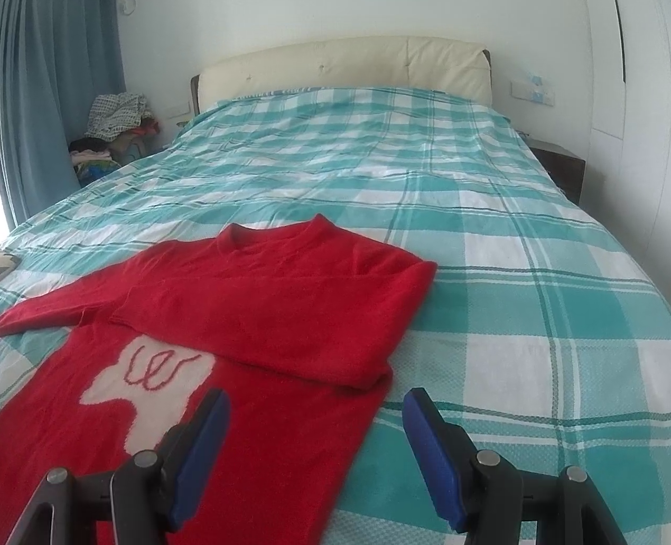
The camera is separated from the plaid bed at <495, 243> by 36.9cm.
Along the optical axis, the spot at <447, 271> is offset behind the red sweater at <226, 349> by 7.8cm.
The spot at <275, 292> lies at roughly 32.0cm from the camera.
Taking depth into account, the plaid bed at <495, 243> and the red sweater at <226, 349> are 32.7cm apart.
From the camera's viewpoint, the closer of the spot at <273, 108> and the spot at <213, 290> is the spot at <213, 290>.
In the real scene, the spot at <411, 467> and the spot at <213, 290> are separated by 26.3cm, point to point.
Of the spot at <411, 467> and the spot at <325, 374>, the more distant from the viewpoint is the spot at <325, 374>.
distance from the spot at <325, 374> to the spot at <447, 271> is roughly 18.1cm
